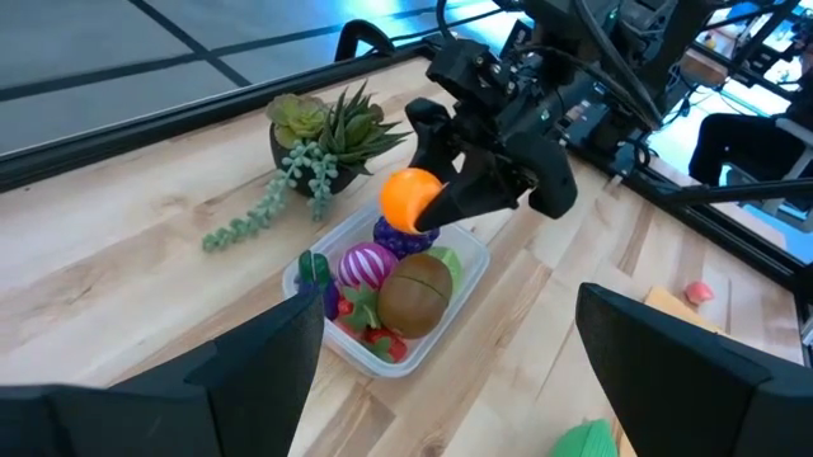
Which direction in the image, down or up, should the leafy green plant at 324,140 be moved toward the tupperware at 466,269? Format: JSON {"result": "down"}
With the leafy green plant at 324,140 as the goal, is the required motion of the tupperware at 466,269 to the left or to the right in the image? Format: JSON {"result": "left"}
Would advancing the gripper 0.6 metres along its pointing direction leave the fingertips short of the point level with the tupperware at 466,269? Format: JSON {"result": false}
